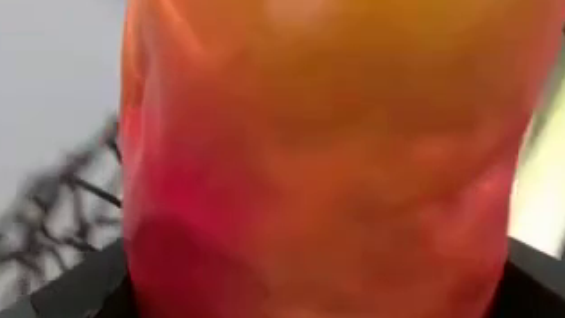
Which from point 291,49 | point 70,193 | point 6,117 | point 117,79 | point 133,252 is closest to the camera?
point 291,49

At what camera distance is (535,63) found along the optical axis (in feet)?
0.222

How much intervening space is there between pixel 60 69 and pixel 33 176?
0.316ft

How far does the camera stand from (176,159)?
7.2 centimetres

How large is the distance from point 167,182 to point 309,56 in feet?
0.084

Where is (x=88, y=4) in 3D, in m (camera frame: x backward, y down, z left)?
(-0.448, -0.122, 0.154)

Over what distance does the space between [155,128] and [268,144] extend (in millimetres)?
16

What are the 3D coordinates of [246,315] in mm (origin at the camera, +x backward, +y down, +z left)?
(-77, 21, 5)

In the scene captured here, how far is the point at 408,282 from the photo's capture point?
7.6cm

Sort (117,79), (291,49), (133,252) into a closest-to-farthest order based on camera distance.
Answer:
(291,49) → (133,252) → (117,79)

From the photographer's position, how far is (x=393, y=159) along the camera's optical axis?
0.067m

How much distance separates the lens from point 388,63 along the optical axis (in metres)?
0.062

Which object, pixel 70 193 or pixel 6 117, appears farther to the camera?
pixel 6 117

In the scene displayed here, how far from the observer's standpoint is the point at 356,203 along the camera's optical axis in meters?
0.069

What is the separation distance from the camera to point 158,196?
2.99 inches

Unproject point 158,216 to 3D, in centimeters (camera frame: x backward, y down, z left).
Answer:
(-7.7, 0.8, 1.7)

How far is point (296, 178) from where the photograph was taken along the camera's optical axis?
0.068 metres

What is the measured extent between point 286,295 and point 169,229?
17mm

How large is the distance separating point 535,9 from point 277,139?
31mm

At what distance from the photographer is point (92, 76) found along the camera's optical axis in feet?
1.303

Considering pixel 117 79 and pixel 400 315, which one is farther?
pixel 117 79

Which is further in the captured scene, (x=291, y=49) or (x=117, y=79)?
(x=117, y=79)
